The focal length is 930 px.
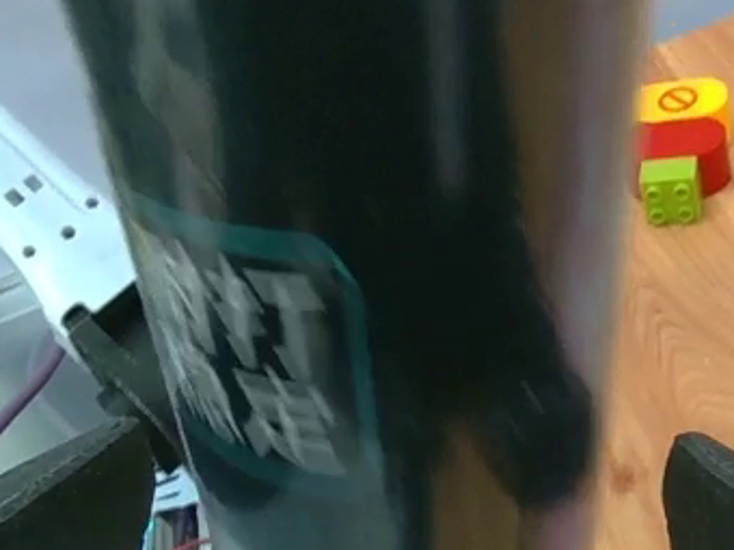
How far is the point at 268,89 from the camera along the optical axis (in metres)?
0.080

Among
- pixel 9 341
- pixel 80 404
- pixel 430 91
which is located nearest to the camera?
pixel 430 91

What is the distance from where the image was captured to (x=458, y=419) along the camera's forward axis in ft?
0.321

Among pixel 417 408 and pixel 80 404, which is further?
pixel 80 404

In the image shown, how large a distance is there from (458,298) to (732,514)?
0.154ft

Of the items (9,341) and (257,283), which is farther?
(9,341)

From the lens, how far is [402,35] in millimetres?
77

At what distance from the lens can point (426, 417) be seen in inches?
3.81

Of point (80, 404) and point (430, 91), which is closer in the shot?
point (430, 91)

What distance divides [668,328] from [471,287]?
1.363ft

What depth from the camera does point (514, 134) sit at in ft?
0.275

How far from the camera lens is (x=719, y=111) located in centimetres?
54.3

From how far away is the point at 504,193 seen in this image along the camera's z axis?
8.6cm

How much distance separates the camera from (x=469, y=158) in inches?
3.28

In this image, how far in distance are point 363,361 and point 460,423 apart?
14 mm

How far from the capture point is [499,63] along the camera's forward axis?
8.0 cm

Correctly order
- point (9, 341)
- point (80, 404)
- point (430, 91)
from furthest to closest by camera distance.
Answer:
point (9, 341), point (80, 404), point (430, 91)

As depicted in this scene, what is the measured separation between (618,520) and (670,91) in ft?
0.951

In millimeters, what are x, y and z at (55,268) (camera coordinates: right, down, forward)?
(-132, -2, 409)

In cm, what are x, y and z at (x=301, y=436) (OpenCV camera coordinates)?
(-0.7, 1.7, 10.0)

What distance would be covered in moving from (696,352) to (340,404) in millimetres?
402

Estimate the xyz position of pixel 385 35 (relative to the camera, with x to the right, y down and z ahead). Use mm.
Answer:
(2, -19, 77)

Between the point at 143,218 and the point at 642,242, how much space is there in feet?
1.551
